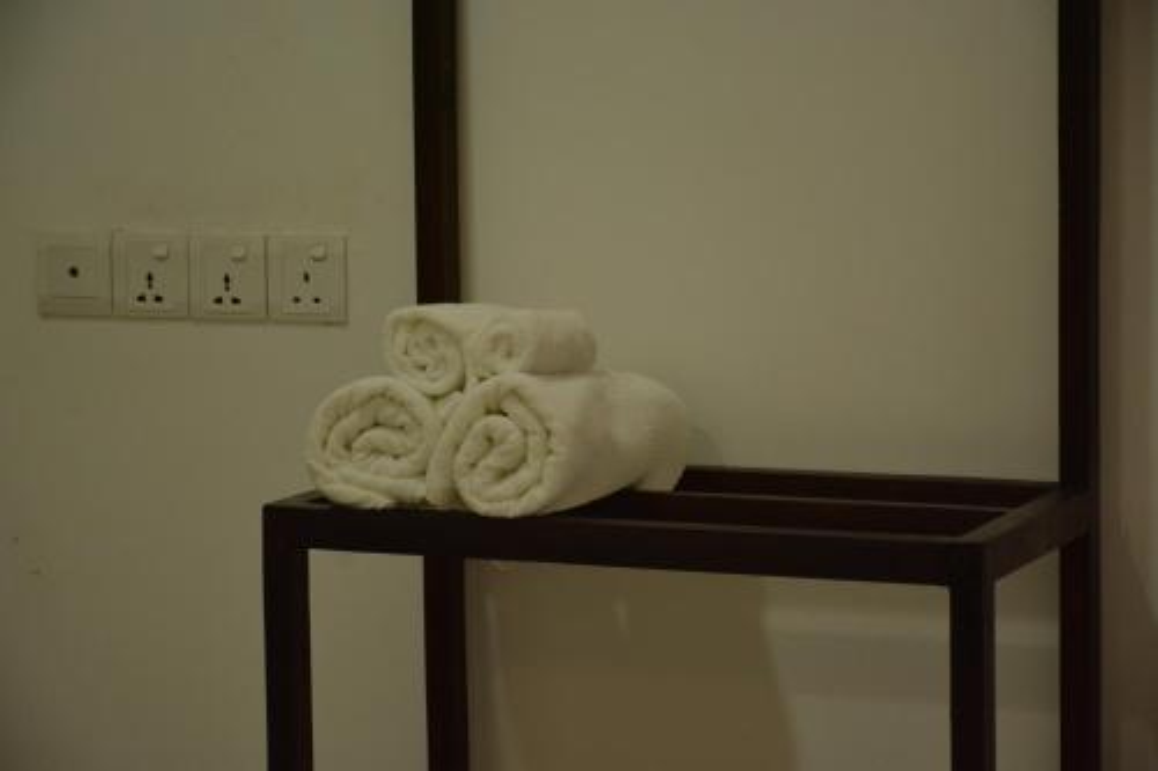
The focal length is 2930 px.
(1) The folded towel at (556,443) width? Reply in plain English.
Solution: To grasp the folded towel at (556,443), the gripper must open about 0.12 metres.
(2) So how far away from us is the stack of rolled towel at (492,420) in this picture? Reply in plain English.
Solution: The z-distance from the camera to the stack of rolled towel at (492,420) is 2.53 metres.
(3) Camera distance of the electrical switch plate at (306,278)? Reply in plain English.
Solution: From where the picture was taken, the electrical switch plate at (306,278) is about 2.99 metres away.
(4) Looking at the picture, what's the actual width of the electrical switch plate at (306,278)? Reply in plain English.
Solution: The span of the electrical switch plate at (306,278) from edge to edge is 0.09 metres.
